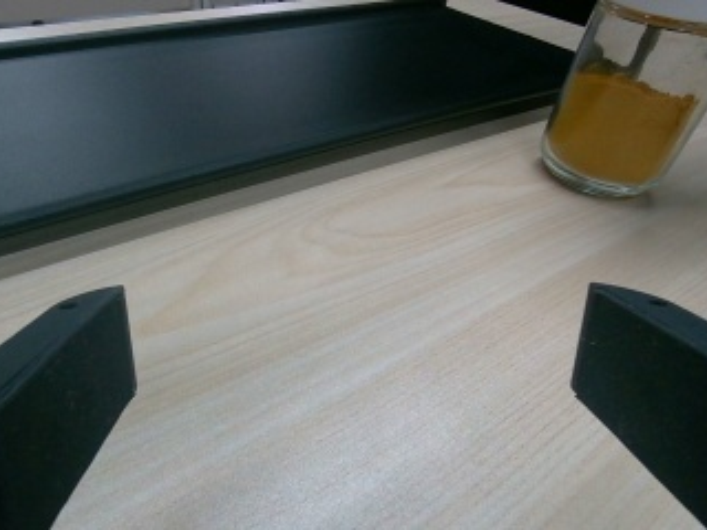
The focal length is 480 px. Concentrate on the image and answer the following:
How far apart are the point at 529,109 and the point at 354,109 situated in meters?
0.111

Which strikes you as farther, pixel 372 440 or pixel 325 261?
pixel 325 261

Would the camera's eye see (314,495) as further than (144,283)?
No

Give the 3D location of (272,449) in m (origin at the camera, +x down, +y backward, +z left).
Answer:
(0.043, -0.111, 0.019)

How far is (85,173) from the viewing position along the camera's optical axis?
172 millimetres

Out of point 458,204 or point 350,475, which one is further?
point 458,204

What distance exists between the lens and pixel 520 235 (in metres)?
0.190

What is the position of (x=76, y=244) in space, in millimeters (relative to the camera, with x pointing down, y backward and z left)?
(-7, -154, 93)

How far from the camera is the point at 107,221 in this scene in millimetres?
164

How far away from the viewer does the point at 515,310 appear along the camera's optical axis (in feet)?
0.520

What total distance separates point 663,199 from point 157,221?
0.715 ft

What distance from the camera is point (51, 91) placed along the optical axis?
0.717 feet

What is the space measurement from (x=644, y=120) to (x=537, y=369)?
11.9 centimetres

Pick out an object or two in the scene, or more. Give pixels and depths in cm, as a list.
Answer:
- spice jar [632,104]: 19.4 cm
- black shelf rack [177,122]: 20.9 cm

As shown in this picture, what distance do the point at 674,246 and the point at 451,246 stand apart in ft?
0.302

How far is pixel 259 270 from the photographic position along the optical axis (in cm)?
15.6

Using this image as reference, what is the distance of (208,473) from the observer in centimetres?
10.4

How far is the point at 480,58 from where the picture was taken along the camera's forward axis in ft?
1.046
